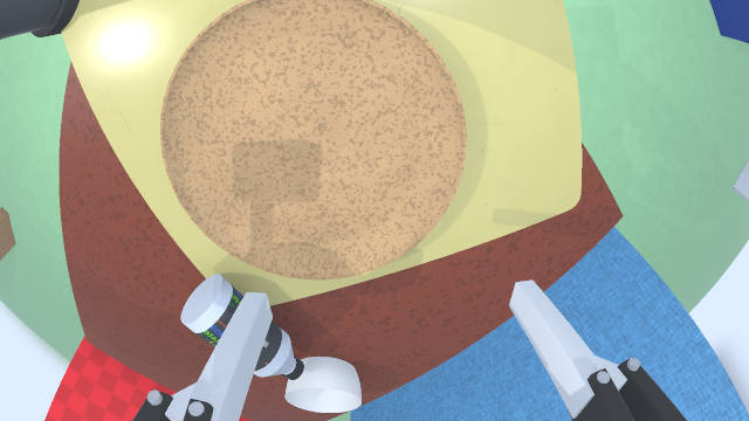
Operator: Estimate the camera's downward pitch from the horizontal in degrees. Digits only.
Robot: 58
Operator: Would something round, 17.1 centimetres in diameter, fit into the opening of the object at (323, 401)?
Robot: no
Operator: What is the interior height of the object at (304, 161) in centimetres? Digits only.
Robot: 1.6
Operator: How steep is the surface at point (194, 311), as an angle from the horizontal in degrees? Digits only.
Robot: 90
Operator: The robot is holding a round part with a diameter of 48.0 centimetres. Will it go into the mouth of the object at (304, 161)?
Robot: no
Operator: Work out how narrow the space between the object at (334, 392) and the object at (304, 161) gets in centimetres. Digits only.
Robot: 17.2
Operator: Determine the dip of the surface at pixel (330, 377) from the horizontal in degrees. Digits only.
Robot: 86
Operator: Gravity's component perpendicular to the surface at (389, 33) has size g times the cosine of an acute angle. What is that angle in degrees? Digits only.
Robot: 29
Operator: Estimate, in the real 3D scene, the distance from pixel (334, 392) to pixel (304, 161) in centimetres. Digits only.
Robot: 37.9
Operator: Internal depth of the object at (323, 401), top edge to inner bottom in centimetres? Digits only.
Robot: 4.7
